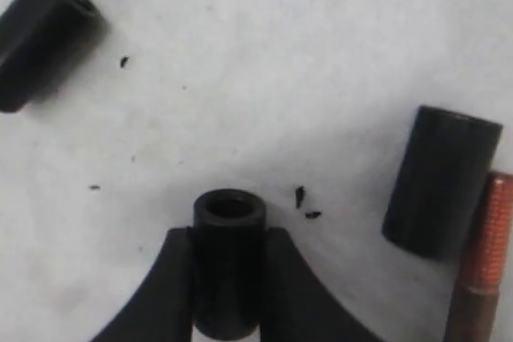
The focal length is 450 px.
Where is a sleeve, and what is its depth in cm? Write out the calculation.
Pixel: (229, 277)
Edges: (224, 340), (230, 189)
Apparent size = sqrt((230 - 224)^2 + (340 - 189)^2) = 151 px
Real size ≈ 3.5 cm
Distance from the camera = focal length * real size / apparent size = 450 * 3.5 / 151 = 10.4 cm
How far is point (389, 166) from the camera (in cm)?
11.2
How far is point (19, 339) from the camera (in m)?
0.132
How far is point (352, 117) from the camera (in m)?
0.111
